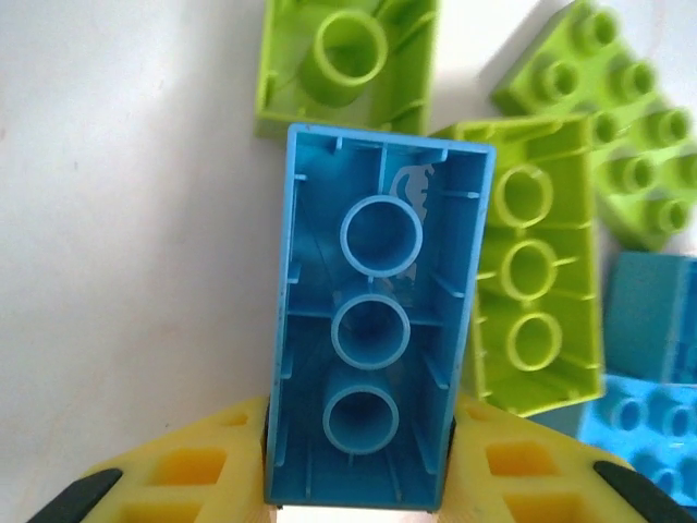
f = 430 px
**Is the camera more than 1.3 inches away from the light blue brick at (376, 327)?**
yes

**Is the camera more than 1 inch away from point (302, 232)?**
yes

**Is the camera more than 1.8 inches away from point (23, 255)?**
yes

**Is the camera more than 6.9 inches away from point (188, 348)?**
no

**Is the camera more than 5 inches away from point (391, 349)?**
no

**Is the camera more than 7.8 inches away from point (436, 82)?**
no

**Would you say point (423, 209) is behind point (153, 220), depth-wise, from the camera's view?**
no

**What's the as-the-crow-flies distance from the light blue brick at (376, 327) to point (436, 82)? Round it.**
3 inches

